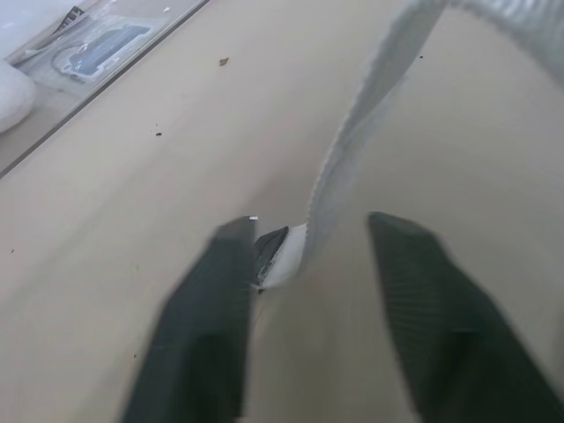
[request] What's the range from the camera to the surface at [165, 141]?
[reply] The camera is 20.0cm from the surface at [165, 141].
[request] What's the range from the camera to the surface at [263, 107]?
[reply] The camera is 19.2cm from the surface at [263, 107].
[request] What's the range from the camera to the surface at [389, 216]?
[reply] The camera is 9.1cm from the surface at [389, 216].
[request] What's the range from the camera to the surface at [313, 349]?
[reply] The camera is 8.2cm from the surface at [313, 349].
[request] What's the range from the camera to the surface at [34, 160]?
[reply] The camera is 22.9cm from the surface at [34, 160].
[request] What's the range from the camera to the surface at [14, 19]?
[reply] The camera is 28.7cm from the surface at [14, 19].
